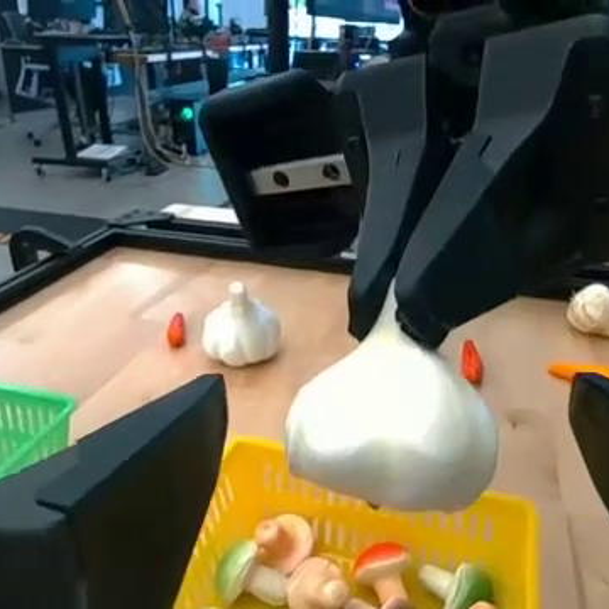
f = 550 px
Where should a robot be, right or left of the yellow basket at (523, 518), to pull it away from the side edge of the picture it's nearest?
left
Which way should the camera pan to push the yellow basket at (523, 518) out of the frame as quickly as possible: right or left?
left
